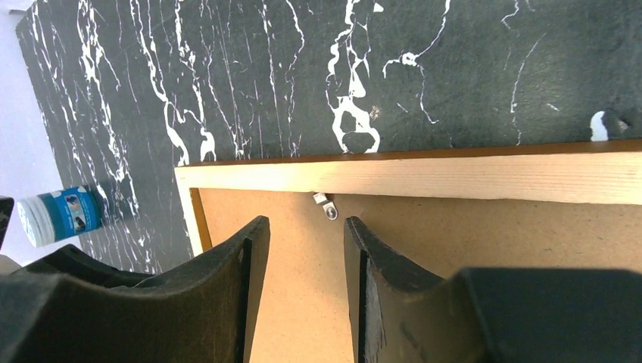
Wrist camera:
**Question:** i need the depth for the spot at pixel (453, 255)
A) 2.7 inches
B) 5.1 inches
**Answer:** B) 5.1 inches

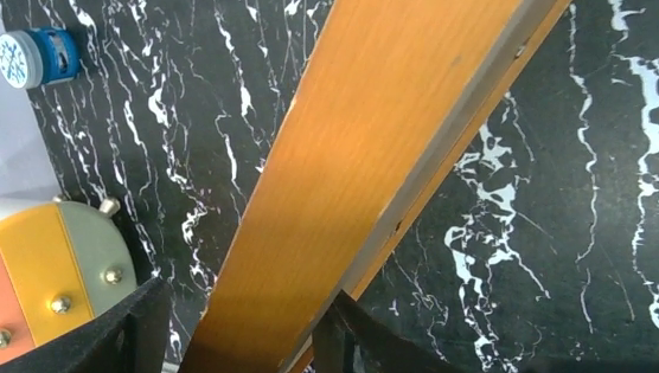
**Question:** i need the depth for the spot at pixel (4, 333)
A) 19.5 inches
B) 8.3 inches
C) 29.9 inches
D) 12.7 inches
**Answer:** A) 19.5 inches

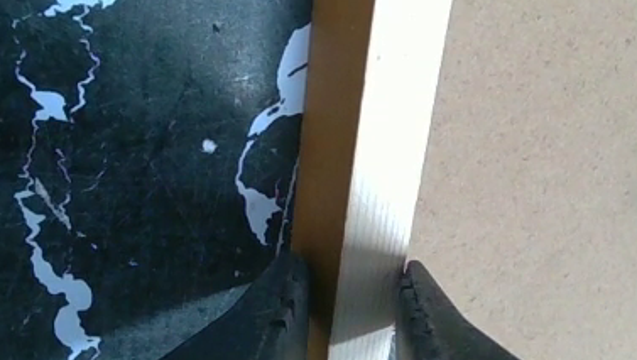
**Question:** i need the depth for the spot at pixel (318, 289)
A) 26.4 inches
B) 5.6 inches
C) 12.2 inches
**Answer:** B) 5.6 inches

